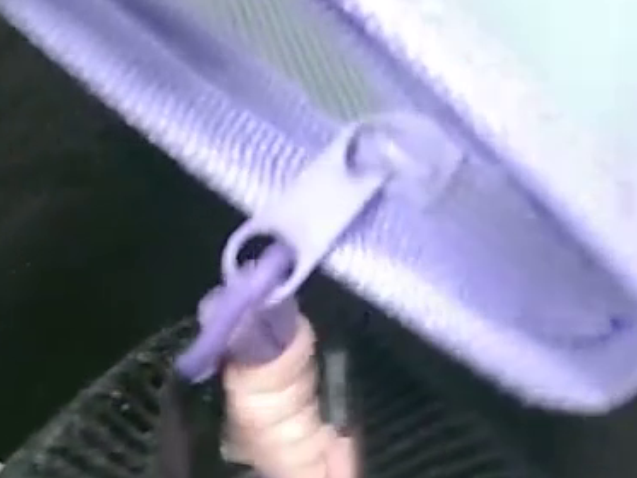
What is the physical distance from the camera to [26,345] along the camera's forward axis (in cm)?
16.8

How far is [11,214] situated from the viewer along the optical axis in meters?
0.171

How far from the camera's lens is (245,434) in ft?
0.390

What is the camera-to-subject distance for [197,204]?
184 millimetres

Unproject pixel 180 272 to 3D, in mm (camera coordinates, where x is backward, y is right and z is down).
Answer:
(-181, -32, 8)

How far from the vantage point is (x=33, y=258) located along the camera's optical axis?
17.1 centimetres

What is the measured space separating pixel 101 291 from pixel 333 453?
0.078 m

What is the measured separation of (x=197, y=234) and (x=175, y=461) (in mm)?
87

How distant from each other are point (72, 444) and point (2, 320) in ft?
0.261

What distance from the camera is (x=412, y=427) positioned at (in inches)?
3.99

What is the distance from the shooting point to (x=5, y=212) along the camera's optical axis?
0.561 ft

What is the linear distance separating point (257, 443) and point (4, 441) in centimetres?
7.4

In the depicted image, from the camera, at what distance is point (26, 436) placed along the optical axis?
0.543ft

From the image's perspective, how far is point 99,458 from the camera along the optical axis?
0.095 meters

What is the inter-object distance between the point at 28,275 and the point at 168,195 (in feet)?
0.119

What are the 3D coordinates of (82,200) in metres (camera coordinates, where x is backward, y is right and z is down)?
(-0.176, -0.054, -0.009)

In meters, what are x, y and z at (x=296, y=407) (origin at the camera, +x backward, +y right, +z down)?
(-0.117, -0.003, 0.025)
